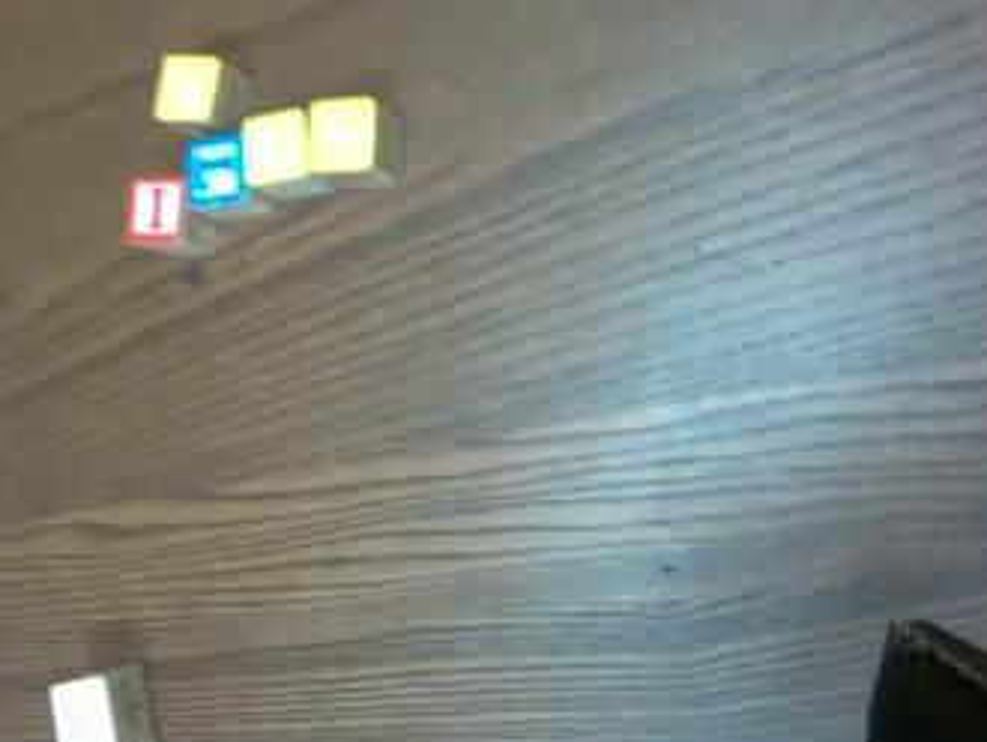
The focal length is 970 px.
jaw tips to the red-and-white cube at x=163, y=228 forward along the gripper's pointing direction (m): 0.339
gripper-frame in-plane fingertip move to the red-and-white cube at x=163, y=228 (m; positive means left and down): (0.108, 0.073)
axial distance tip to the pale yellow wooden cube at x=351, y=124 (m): 0.328
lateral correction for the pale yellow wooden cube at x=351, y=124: left
